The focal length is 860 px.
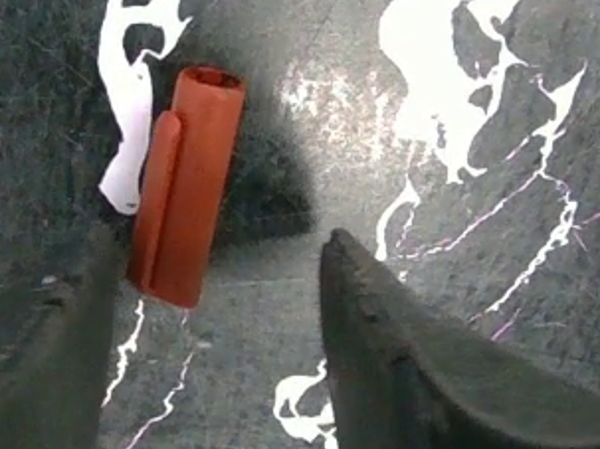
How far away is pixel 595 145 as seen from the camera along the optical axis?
16.3cm

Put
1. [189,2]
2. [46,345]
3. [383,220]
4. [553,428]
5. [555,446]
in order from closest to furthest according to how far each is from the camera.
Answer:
1. [555,446]
2. [553,428]
3. [46,345]
4. [189,2]
5. [383,220]

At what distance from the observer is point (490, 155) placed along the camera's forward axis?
0.159 m

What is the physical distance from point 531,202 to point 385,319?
0.076 metres

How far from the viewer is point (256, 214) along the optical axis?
0.155 m

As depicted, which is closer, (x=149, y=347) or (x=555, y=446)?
(x=555, y=446)

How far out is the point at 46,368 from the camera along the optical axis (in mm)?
90

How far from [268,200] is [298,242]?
0.035 ft

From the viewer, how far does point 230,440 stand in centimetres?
17.9

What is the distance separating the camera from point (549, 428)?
68 mm

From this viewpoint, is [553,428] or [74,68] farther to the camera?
[74,68]

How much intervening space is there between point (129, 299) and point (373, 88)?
0.192 feet

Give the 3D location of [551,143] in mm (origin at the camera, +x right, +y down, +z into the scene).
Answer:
(46, -15, 161)

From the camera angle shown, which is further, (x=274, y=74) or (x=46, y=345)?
(x=274, y=74)

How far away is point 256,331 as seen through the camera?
167 mm

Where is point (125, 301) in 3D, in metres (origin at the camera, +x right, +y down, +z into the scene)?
(-0.032, 0.014, 0.158)

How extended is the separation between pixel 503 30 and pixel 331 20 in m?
0.031

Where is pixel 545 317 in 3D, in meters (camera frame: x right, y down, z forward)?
(0.049, 0.018, 0.181)

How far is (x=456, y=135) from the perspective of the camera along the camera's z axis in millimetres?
156

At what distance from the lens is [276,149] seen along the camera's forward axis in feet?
0.490

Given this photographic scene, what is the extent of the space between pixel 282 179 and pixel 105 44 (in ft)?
0.129

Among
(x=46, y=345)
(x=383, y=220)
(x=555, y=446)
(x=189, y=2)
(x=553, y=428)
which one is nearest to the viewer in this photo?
(x=555, y=446)
